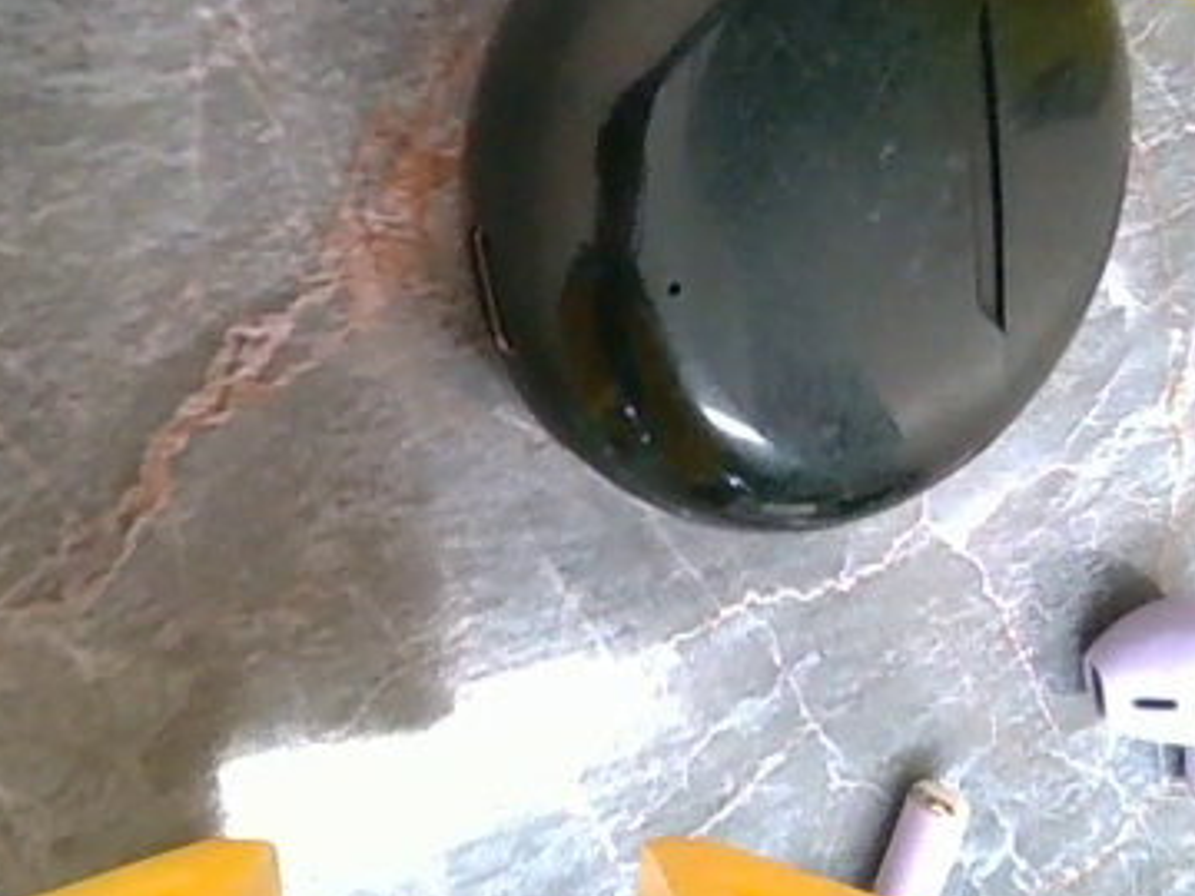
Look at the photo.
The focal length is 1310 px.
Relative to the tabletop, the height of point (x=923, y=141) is 1.9 centimetres.
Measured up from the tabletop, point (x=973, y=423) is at 1.9 centimetres.
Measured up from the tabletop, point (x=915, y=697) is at 0.0 centimetres.
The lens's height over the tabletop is 8.5 centimetres.
